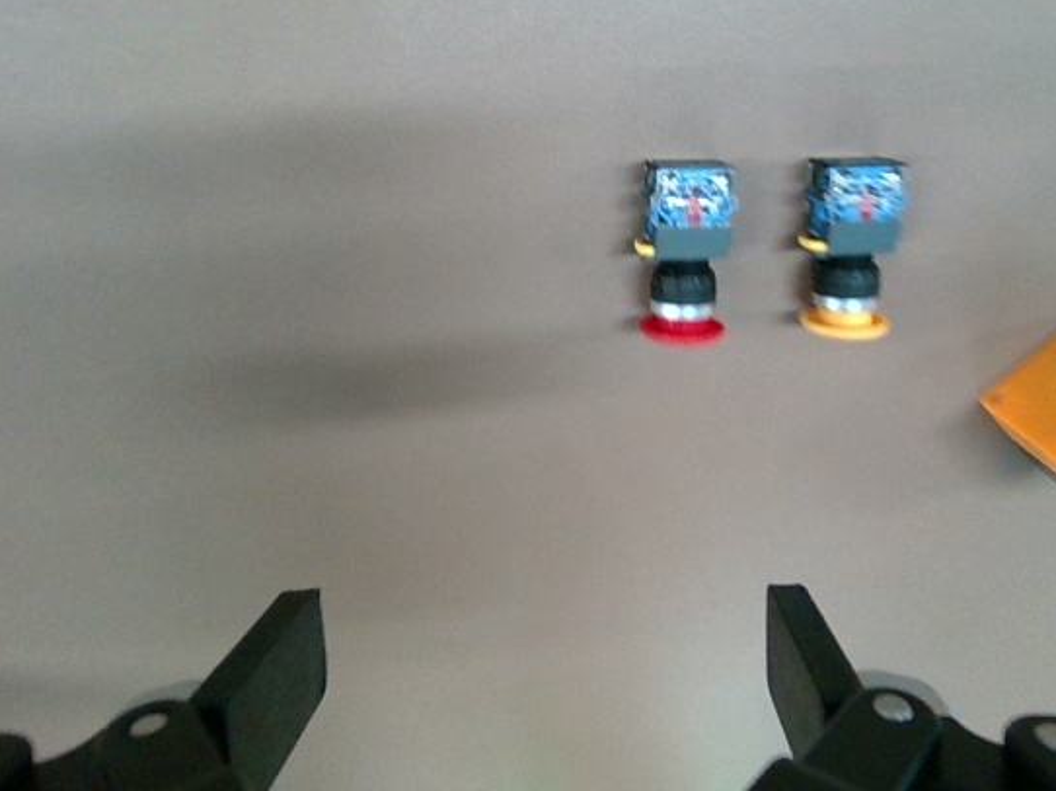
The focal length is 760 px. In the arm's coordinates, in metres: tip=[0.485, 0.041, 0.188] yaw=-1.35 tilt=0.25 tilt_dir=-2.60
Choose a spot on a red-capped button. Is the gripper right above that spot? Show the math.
Red-capped button: pixel (682, 246)
Going straight down, the gripper lands at: (531, 312)
Error right in the picture ≈ 0.062 m
Error up in the picture ≈ 0.035 m
Picture right, in the arm's axes = (cos(yaw), sin(yaw)) = (cos(-1.35), sin(-1.35)) = (0.219, -0.976)
Picture up, in the arm's axes = (-sin(yaw), cos(yaw)) = (0.976, 0.219)
Move = error right * picture right + error up * picture up = 0.062 * (0.219, -0.976) + 0.035 * (0.976, 0.219) = (0.048, -0.053) m
New position = tip + move = (0.485, 0.041) + (0.048, -0.053) = (0.533, -0.012) m
Distance to move = sqrt(0.048^2 + (-0.053)^2) = 0.072 m
Lined up (within 0.02 m)? 0.072 >= 0.02, so no
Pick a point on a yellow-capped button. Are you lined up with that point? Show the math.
Yellow-capped button: pixel (854, 242)
Going straight down, the gripper lands at: (531, 312)
Error right in the picture ≈ 0.136 m
Error up in the picture ≈ 0.034 m
Picture right, in the arm's axes = (cos(yaw), sin(yaw)) = (cos(-1.35), sin(-1.35)) = (0.219, -0.976)
Picture up, in the arm's axes = (-sin(yaw), cos(yaw)) = (0.976, 0.219)
Move = error right * picture right + error up * picture up = 0.136 * (0.219, -0.976) + 0.034 * (0.976, 0.219) = (0.063, -0.125) m
New position = tip + move = (0.485, 0.041) + (0.063, -0.125) = (0.548, -0.084) m
Distance to move = sqrt(0.063^2 + (-0.125)^2) = 0.140 m
Lined up (within 0.02 m)? 0.140 >= 0.02, so no
